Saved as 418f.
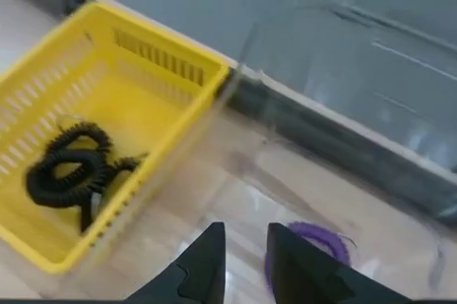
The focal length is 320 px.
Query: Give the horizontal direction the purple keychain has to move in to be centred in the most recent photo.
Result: Left
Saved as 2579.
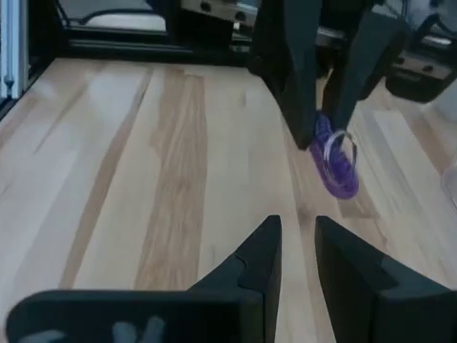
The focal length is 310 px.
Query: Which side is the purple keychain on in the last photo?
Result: Right
